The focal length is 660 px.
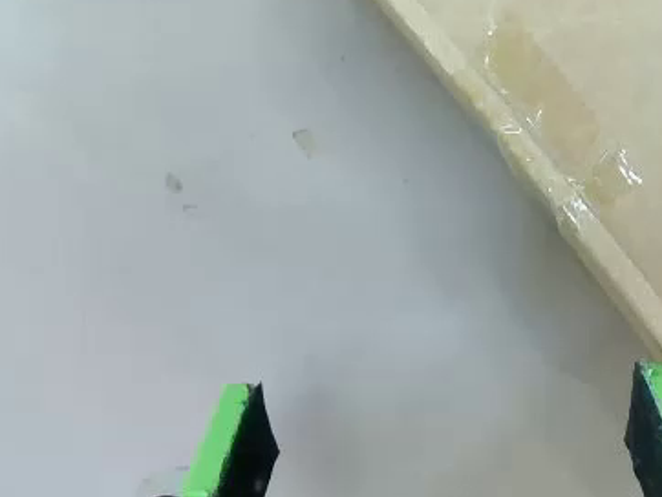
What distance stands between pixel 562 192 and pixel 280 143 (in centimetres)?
14.9

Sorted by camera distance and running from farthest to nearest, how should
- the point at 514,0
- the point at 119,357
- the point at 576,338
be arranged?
the point at 119,357, the point at 576,338, the point at 514,0

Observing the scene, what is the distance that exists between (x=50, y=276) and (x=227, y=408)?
0.628 ft

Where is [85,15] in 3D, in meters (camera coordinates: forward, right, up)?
(0.292, -0.121, 0.109)

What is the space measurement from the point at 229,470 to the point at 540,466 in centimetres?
14.9

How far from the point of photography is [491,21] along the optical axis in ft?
0.427

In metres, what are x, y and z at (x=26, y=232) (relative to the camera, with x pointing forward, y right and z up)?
(0.297, -0.147, 0.005)

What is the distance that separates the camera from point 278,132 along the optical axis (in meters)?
0.260

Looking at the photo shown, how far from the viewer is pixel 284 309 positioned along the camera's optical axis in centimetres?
25.7

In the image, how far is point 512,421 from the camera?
23.1cm

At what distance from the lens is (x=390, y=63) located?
248 mm

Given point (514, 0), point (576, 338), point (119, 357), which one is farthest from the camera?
point (119, 357)

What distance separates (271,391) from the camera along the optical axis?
0.258 m

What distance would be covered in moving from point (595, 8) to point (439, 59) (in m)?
0.038

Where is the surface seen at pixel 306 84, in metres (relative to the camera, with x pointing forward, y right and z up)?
(0.258, -0.010, 0.065)

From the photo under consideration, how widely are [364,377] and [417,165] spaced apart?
8.2 centimetres

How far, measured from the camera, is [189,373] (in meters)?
0.268

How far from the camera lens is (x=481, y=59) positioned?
134mm

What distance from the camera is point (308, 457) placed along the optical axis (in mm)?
253

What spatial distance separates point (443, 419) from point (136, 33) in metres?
0.211

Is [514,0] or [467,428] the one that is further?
[467,428]

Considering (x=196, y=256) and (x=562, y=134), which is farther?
(x=196, y=256)
